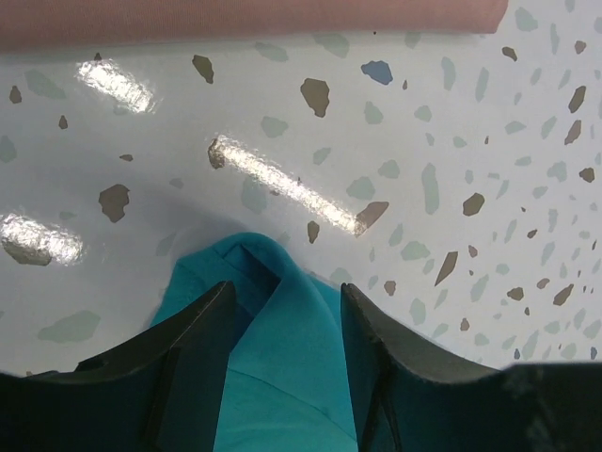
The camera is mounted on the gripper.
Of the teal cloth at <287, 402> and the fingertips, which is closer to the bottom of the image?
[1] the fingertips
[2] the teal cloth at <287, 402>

[2] the teal cloth at <287, 402>

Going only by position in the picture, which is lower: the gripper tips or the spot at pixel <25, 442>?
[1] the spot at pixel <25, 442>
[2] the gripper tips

[1] the spot at pixel <25, 442>

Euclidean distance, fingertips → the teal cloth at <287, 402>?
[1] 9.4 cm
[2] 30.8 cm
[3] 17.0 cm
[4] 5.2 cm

[1] 9.4 cm

